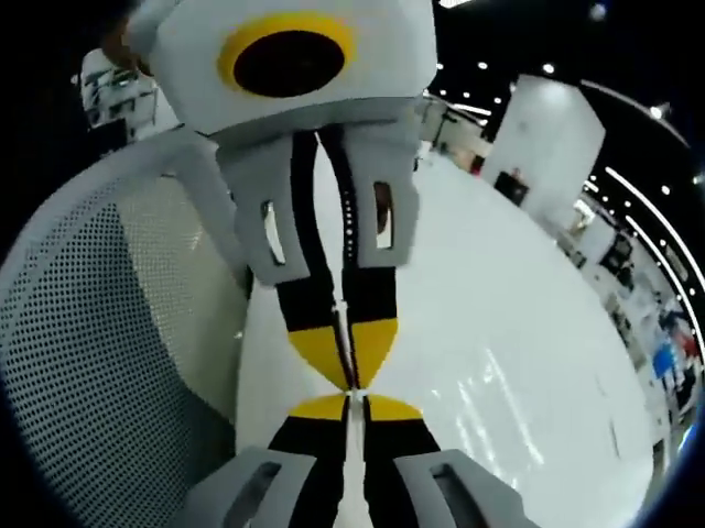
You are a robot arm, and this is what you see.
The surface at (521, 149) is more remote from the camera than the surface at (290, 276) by 1392 mm.
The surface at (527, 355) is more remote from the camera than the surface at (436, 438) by 42 mm.
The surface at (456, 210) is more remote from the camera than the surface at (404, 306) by 199 mm.
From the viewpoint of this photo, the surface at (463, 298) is 236 mm away.
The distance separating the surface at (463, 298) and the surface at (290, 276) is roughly 199 mm.
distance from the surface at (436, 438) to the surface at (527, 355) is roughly 122 mm
